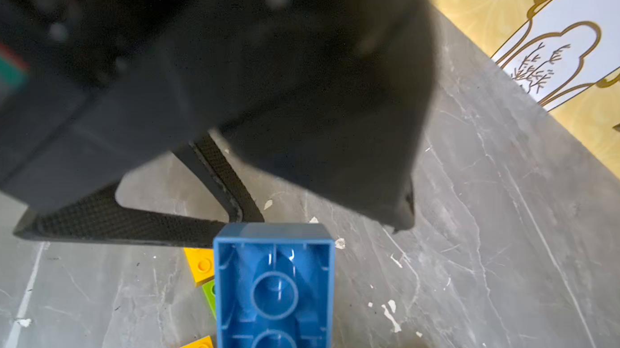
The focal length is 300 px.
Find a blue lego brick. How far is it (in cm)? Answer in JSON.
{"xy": [273, 260], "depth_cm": 9.1}
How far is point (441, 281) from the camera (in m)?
0.284
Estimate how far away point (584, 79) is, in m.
0.401
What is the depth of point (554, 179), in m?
0.396
